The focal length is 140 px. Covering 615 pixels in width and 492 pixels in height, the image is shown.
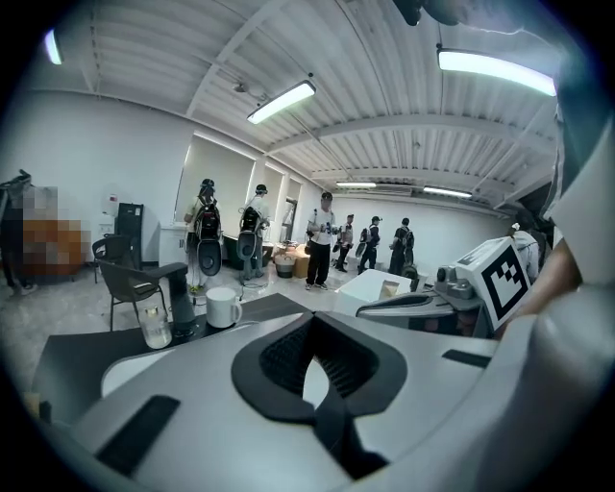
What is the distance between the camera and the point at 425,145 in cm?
187.0

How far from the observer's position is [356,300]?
1220mm

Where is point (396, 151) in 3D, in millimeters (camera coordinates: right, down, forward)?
(1703, -1811, 2314)

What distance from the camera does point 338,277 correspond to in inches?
141.34

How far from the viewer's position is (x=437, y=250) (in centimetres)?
348.0

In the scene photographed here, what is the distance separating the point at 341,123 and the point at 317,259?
7.818ft

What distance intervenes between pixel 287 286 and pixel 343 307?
4.704 ft

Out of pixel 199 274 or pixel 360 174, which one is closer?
pixel 199 274

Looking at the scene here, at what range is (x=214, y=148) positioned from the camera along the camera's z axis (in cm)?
237.5

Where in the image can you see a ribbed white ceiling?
(384, 86)

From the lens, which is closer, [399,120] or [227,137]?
[399,120]

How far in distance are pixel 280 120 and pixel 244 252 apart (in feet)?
7.879

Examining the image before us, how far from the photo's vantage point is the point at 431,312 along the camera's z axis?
0.352 feet

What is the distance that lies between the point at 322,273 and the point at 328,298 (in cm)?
47.3

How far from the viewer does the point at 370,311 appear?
0.141 m

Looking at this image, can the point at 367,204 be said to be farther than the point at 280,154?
Yes

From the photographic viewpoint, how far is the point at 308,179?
4.535 metres

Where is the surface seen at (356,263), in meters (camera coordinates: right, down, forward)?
(1.468, 0.647, 4.434)
